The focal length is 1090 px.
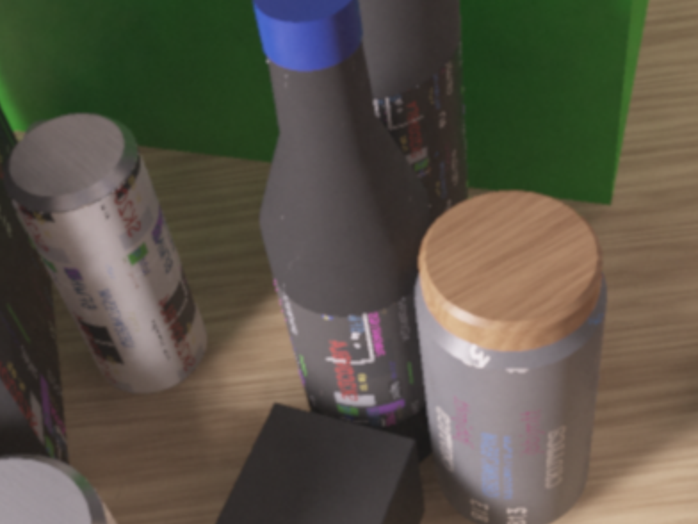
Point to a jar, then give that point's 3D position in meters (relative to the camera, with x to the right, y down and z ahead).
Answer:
(511,355), at (0.053, 0.030, 0.351)

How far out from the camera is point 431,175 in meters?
0.44

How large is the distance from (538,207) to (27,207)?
7.55 inches

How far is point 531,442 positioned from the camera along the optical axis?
386 millimetres

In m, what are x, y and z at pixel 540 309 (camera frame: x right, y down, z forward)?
(0.060, 0.015, 0.341)

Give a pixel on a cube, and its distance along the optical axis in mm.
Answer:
(323, 519), 395 mm

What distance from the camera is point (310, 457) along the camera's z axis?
41.3 centimetres

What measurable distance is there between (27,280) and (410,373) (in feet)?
0.65

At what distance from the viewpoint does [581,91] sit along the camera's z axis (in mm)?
503

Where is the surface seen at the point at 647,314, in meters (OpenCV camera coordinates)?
(0.140, 0.025, 0.509)

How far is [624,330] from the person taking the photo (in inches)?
19.86

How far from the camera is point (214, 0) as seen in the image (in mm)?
524

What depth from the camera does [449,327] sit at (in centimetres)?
35.3

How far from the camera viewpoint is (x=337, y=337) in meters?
0.39

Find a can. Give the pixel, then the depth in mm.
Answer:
(107, 250), 433 mm
